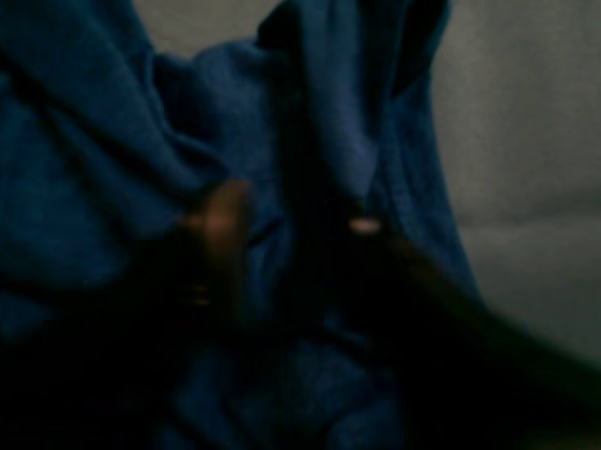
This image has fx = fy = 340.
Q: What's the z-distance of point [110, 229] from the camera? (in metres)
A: 0.126
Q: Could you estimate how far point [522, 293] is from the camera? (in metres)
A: 0.136
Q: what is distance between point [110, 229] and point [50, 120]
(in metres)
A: 0.050
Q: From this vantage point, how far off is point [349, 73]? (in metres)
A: 0.121
